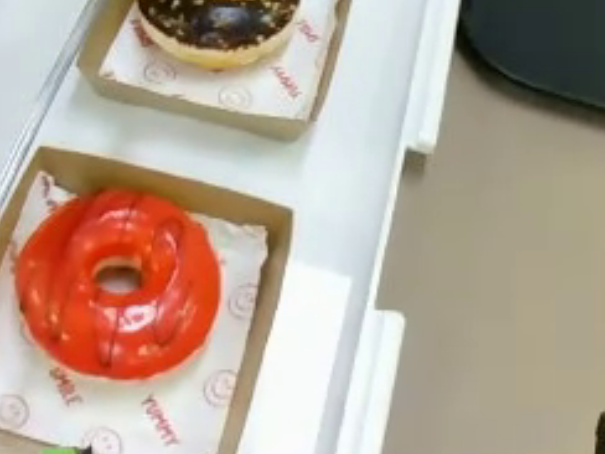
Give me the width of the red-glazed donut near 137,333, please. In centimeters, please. 9.1 centimeters
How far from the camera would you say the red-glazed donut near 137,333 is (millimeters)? 379 millimeters
